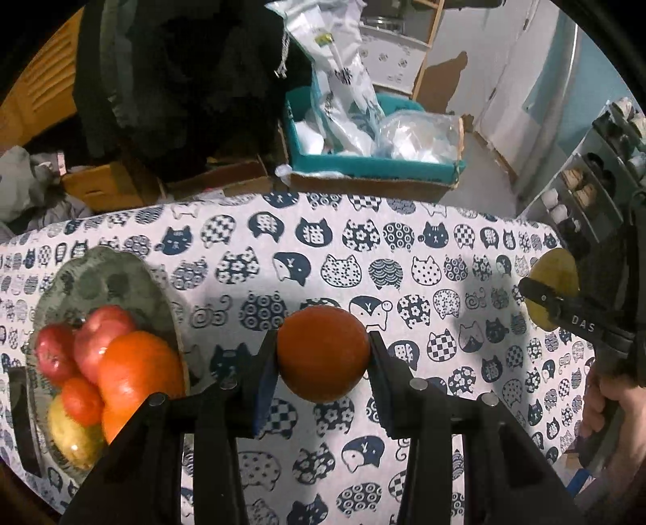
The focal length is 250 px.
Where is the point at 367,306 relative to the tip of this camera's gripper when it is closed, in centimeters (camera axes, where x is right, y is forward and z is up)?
(4.4, 10.2, 0.2)

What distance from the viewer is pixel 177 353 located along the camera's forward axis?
0.14 metres

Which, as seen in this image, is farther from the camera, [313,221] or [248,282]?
[313,221]

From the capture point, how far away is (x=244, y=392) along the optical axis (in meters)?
0.07

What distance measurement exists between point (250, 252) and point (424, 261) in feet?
0.63

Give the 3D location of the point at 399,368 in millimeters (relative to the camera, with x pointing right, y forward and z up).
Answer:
(29, 85, -36)

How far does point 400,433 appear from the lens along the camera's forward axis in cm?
6.1

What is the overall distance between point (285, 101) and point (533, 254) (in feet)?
1.81

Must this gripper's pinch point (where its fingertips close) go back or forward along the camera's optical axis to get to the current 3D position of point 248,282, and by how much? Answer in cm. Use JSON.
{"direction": "forward", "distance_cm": 7.5}

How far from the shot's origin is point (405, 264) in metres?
0.27

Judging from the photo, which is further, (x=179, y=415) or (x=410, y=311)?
(x=410, y=311)

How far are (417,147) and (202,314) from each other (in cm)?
46.0

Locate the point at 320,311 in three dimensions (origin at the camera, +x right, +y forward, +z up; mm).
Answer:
(0, 105, -17)

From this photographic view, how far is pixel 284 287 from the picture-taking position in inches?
8.43

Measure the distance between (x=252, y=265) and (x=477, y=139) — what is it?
1.91m

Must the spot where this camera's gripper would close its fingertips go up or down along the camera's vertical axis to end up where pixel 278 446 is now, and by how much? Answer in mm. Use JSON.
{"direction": "down", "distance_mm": 96}

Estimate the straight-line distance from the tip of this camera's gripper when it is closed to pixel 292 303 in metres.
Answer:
0.08

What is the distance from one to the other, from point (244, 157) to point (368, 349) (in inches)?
27.27

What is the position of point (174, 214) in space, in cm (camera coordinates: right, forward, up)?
(-16.2, 23.4, 6.5)

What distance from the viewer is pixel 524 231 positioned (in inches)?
12.55

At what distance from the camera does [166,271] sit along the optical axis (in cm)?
21.5

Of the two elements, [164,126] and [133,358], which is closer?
[133,358]

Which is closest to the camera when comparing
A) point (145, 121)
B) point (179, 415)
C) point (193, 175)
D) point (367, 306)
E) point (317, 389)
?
point (179, 415)

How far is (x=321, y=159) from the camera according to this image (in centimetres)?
35.8

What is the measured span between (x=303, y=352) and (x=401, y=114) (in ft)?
1.51

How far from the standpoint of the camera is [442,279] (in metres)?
0.27

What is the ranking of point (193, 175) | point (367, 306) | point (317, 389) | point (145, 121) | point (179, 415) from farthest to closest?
point (193, 175) > point (145, 121) > point (367, 306) > point (317, 389) > point (179, 415)
